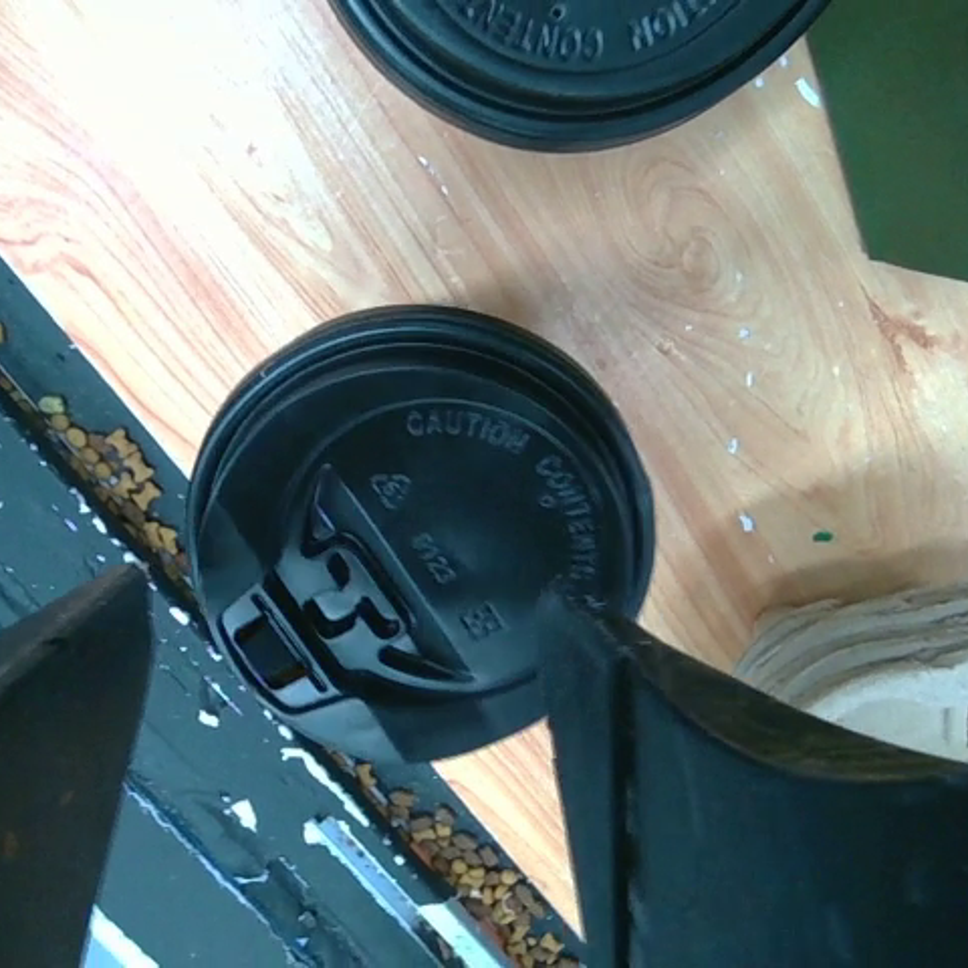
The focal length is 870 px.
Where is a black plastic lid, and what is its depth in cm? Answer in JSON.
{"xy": [418, 489], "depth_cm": 15.1}
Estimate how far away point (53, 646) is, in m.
0.10
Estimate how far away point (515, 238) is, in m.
0.25
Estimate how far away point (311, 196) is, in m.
0.25
